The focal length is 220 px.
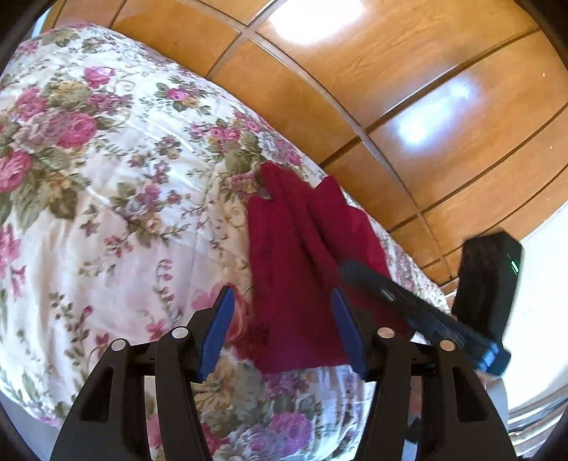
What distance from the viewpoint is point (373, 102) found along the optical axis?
1.423 feet

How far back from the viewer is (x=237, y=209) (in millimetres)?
258

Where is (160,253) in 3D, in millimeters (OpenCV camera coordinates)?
(-101, 14, 158)

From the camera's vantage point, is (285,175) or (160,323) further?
(285,175)

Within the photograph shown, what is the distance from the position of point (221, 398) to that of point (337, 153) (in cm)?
58.6

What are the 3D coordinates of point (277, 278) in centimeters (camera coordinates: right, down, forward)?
(-0.6, 4.0, 20.7)

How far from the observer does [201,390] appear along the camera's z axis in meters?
0.123

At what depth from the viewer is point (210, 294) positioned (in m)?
0.175

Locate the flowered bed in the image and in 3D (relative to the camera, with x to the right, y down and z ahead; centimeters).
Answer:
(106, 213), at (-14.3, -1.9, 13.3)

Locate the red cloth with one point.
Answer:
(302,269)

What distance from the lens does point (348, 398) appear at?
21.2 centimetres

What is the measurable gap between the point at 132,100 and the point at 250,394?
35.8 centimetres

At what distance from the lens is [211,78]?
0.406 metres

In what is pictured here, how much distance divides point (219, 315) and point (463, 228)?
1034 millimetres

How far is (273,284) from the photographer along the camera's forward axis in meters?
0.205

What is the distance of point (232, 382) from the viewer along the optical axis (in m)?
0.142

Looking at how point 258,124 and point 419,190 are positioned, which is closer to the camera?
point 258,124

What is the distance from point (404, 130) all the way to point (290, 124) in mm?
312

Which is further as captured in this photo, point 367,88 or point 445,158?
point 445,158
